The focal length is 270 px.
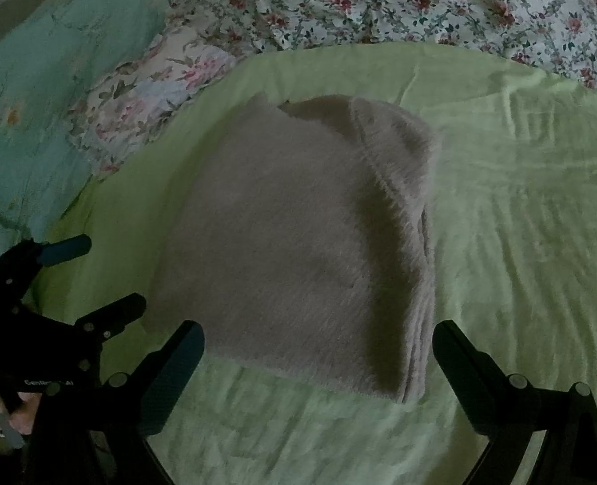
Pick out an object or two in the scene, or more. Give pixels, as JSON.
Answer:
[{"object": "garment", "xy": [298, 247]}]

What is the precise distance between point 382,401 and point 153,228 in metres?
0.315

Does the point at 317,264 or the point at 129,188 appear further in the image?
the point at 129,188

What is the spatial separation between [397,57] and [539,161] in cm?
26.3

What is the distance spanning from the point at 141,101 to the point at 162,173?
20.8 centimetres

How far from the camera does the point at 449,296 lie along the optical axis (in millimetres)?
170

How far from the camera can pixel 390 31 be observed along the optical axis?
338mm

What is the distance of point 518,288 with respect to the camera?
0.504ft

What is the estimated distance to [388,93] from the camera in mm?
291

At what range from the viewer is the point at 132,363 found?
189mm

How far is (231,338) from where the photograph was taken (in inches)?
5.73

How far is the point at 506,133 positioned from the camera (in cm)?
21.8

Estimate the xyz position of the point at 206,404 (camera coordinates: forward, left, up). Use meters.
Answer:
(0.174, 0.073, -0.123)

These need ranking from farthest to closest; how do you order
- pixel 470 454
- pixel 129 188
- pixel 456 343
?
pixel 129 188 → pixel 470 454 → pixel 456 343

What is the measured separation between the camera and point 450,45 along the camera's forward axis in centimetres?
30.7

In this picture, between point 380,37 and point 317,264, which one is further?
point 380,37

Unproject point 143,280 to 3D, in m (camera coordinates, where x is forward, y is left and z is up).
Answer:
(0.255, 0.166, -0.040)

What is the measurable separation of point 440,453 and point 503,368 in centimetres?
7.1
